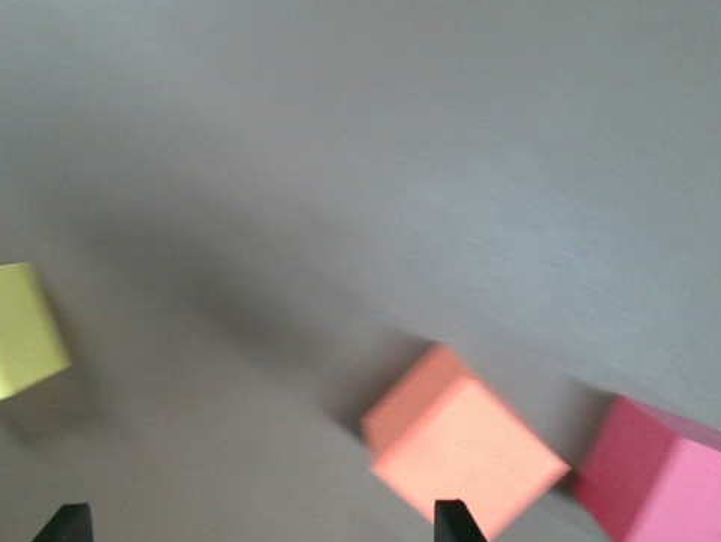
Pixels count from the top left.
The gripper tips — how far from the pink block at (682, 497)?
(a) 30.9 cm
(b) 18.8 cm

b

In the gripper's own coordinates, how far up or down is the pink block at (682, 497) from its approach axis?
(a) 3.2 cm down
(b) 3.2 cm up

a

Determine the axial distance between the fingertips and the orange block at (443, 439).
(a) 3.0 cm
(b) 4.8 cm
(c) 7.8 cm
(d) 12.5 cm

c

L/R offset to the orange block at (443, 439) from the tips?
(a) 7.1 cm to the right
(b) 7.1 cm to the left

a

